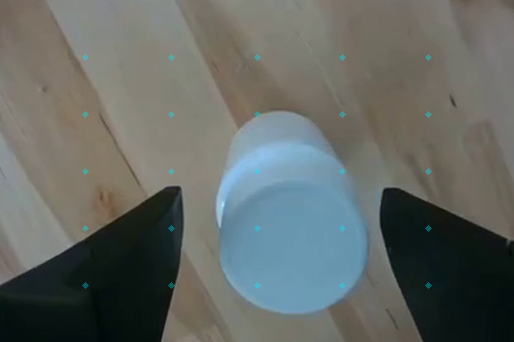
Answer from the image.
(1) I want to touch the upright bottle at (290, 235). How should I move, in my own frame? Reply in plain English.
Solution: For the jaws to reach the upright bottle at (290, 235), they need to travel 0.1 centimeters right, 0.1 centimeters down and 1.2 centimeters back.
